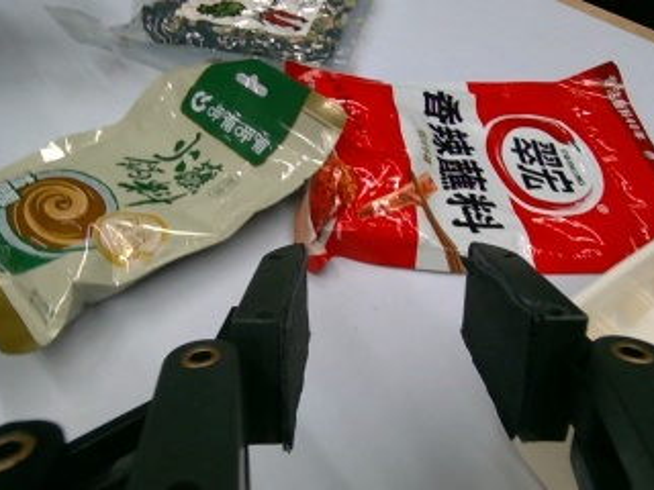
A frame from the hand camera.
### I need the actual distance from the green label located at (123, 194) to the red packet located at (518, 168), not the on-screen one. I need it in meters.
0.209 m

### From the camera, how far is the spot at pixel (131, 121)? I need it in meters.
0.268 m

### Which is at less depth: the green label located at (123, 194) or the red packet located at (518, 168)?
the green label

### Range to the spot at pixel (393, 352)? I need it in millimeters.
180 mm

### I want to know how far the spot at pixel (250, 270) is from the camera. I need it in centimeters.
20.5 cm

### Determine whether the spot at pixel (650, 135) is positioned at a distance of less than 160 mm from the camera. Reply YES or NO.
NO

